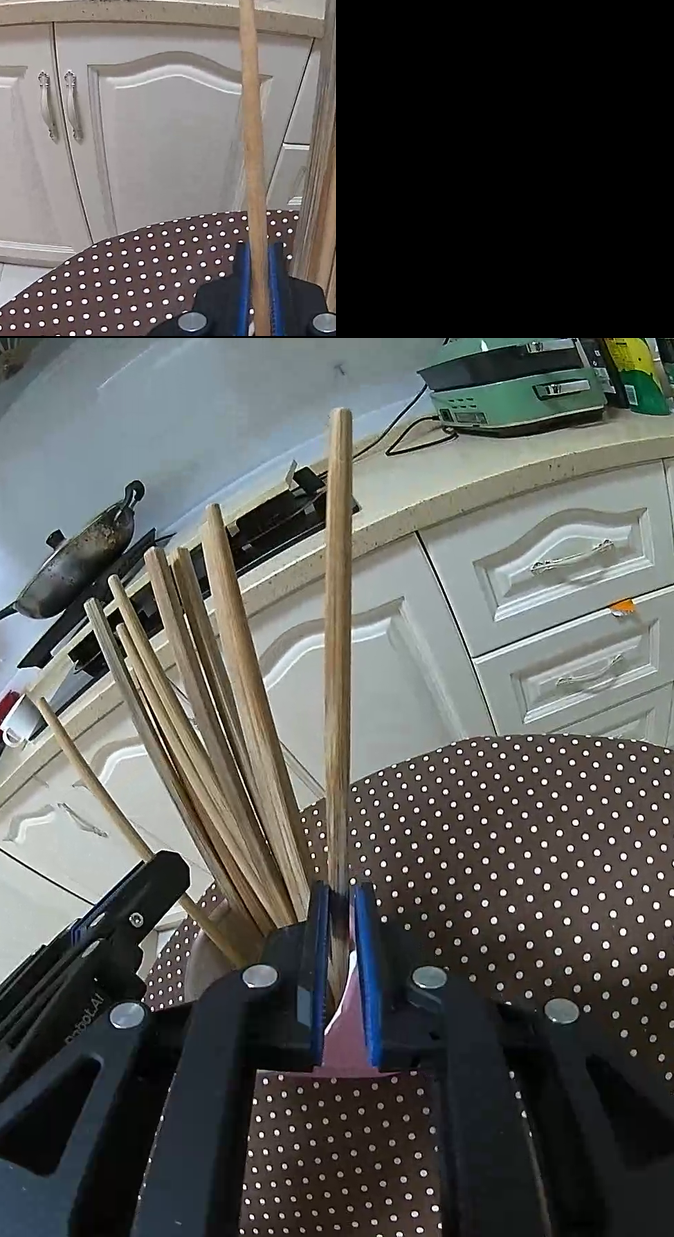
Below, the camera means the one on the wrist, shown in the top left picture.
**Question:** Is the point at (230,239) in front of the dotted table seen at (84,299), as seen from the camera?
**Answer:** No.

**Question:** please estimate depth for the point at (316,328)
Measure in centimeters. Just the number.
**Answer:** 6.8

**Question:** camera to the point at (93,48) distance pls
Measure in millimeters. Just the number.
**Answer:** 506

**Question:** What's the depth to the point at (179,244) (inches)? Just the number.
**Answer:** 10.9

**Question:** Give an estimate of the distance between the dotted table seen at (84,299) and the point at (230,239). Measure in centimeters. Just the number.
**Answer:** 12.4

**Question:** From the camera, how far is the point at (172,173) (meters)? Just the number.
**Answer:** 0.684

